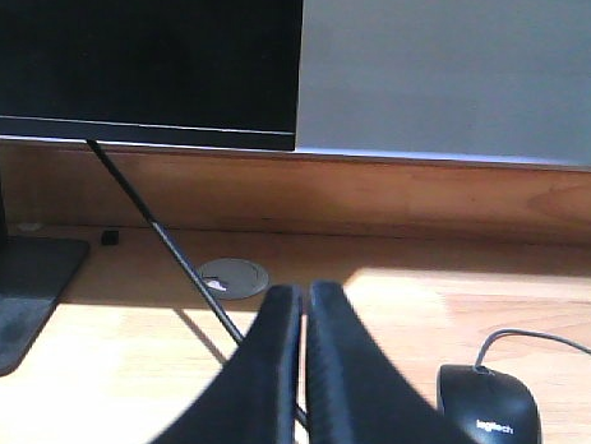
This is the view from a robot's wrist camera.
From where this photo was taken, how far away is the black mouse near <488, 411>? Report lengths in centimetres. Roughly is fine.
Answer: 39cm.
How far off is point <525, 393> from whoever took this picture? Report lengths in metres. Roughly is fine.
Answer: 0.41m.
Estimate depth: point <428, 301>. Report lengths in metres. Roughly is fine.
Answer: 0.55m.
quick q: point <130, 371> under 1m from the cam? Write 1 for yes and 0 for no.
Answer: 1
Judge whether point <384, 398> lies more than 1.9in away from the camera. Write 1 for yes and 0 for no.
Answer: 1
